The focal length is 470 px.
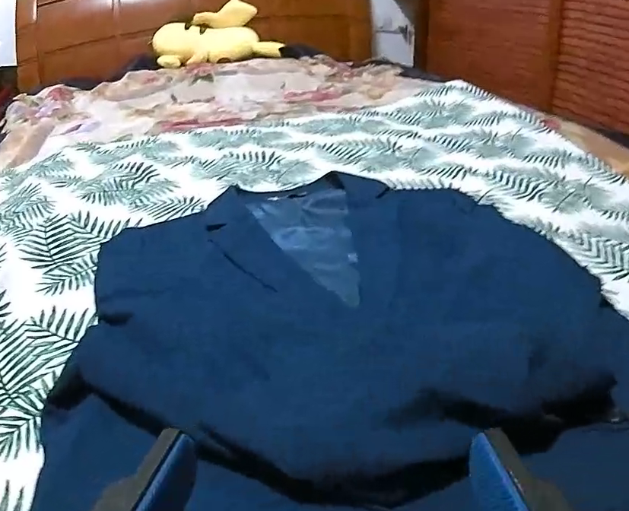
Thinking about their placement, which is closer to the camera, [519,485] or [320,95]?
[519,485]

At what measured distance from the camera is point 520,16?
105.8cm

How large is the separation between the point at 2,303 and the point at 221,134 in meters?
0.57

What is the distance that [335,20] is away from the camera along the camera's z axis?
167.9cm

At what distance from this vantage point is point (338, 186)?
54.2cm

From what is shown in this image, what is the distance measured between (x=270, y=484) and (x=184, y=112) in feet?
3.44

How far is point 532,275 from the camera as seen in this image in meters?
0.36

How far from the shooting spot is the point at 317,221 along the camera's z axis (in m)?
0.48

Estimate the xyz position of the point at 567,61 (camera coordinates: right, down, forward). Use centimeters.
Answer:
(59.5, -49.2, 94.9)

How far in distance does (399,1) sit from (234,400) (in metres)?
1.92

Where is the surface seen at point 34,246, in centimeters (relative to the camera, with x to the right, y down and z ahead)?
(-30.3, -1.9, 44.5)

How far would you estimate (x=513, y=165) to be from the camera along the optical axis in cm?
66.6

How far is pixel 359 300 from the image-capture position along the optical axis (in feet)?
1.19

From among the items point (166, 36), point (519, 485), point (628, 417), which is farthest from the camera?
point (166, 36)

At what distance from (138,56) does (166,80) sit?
0.24 metres

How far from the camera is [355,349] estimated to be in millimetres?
299

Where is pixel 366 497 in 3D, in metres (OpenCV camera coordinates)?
(0.024, 0.111, 0.194)

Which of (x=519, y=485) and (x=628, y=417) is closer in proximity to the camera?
(x=519, y=485)

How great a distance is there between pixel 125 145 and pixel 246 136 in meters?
0.23

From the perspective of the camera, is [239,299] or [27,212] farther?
[27,212]

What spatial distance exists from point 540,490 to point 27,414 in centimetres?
30.4

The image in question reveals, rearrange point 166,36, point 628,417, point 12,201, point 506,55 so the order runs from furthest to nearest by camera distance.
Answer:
point 166,36, point 506,55, point 12,201, point 628,417

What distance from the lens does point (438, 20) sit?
1.42 m
